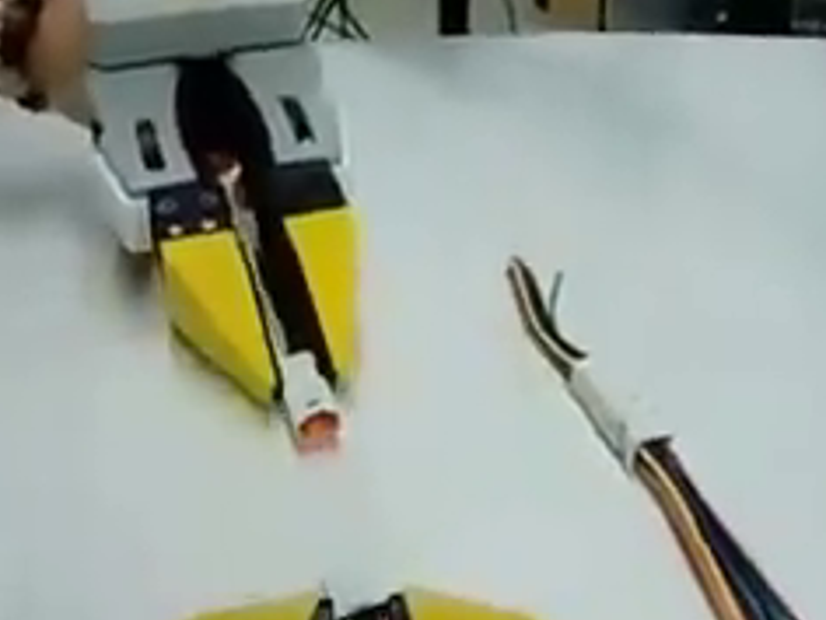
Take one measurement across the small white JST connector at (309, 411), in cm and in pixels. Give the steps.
Actual size: about 2.4 cm
Endpoints: (309, 355), (309, 450)
Size in the image = 450 - 355 = 95 px
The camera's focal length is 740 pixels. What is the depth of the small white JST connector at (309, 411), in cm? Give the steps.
Depth = focal length * actual size / size in the image = 740 * 2.4 / 95 = 18.7 cm
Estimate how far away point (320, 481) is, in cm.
16.3
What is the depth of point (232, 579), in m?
0.138
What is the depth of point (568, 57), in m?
0.562
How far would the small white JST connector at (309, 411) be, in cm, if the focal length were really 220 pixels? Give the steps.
Depth = focal length * actual size / size in the image = 220 * 2.4 / 95 = 5.6 cm
